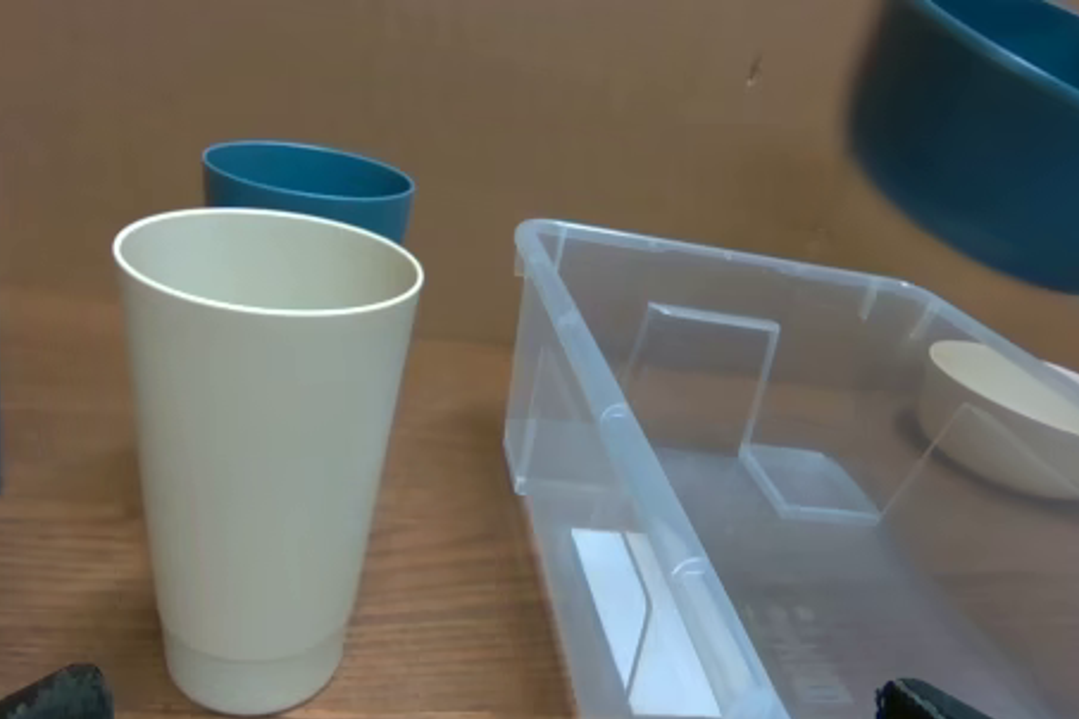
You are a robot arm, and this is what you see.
Would a 16 centimeters slot accommodate the cream tumbler @ x=296, y=263 widthwise? (yes/no)
Answer: Yes.
Length of the cream tumbler @ x=296, y=263?
Answer: Approximately 17.8 centimeters.
What's the depth to the dark blue cup @ x=1015, y=108?
Answer: Approximately 23.6 centimeters.
Please report the distance between the lens and the cream tumbler @ x=296, y=263.
Answer: Approximately 26.8 centimeters.
